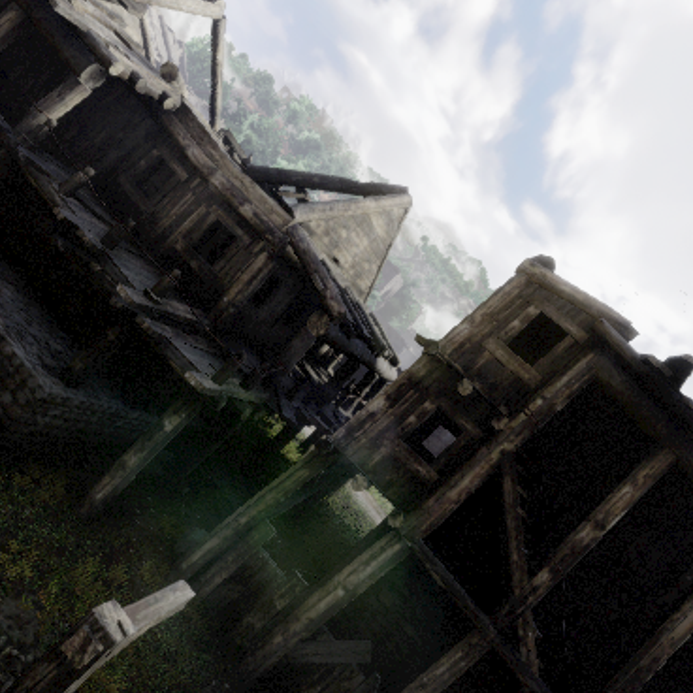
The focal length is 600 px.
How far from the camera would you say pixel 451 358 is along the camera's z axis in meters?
12.0

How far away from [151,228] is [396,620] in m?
10.8

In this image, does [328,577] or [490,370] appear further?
[328,577]

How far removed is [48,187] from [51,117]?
1735 mm

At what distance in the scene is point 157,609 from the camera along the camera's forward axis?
15.8 feet

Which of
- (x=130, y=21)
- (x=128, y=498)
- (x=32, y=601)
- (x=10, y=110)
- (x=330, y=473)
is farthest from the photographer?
(x=130, y=21)

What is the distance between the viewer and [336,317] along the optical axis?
13662mm

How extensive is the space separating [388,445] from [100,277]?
21.5ft

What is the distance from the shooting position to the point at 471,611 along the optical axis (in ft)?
35.5

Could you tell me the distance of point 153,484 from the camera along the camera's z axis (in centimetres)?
1370

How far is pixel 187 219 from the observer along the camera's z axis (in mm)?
14836

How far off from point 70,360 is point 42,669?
10.2m

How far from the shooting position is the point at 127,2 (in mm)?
18210

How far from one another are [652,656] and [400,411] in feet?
21.0

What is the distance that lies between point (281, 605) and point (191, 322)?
6.15 m

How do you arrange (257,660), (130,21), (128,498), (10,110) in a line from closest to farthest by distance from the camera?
(257,660) → (128,498) → (10,110) → (130,21)

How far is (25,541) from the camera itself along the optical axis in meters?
10.2

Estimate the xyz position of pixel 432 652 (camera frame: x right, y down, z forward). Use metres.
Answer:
(1.92, 6.75, 12.76)

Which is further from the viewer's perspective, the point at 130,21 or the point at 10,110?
the point at 130,21

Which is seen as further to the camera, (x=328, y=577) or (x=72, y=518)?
(x=328, y=577)

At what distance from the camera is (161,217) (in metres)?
15.0

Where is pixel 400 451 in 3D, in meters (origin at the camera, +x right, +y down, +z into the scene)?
(1.10, 2.10, 11.73)

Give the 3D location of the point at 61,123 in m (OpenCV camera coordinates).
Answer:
(-7.09, -5.53, 16.00)
